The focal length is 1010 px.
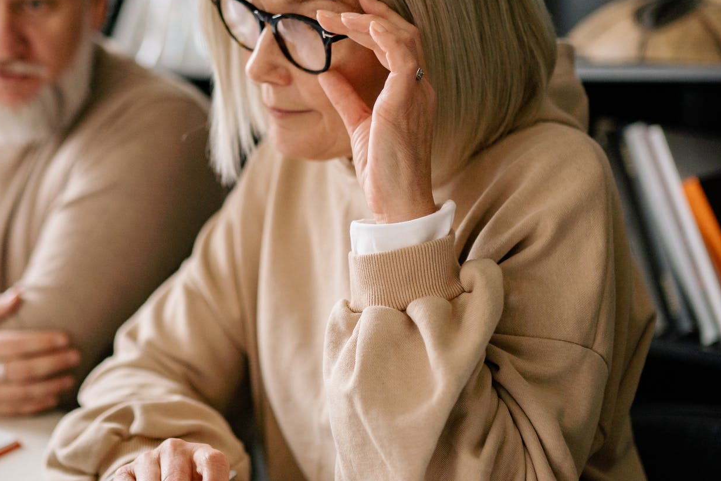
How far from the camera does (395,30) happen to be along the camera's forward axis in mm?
995

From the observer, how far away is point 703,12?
69.2 inches

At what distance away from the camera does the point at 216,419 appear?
3.87 feet

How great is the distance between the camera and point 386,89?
98 cm

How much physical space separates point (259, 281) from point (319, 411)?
0.21 m

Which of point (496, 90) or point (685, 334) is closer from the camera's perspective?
point (496, 90)

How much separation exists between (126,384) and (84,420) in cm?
9

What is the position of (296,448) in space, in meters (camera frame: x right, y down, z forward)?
(-0.08, 0.25, 1.25)

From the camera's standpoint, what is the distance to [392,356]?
2.94 feet

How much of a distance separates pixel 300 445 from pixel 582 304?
443mm

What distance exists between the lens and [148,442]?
1098mm

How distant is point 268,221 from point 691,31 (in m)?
0.85

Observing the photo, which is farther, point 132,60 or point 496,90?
point 132,60

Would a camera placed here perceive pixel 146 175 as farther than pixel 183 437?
Yes

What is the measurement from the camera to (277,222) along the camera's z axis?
1.32 meters

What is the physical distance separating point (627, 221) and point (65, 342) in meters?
0.94

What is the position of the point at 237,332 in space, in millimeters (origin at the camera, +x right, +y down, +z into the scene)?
(-162, 120, 1322)

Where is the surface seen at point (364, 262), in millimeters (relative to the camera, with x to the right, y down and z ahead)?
(2, 20, 940)

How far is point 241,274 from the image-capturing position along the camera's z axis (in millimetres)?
1323

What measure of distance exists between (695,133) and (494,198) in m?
1.07

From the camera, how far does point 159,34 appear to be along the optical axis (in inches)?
110
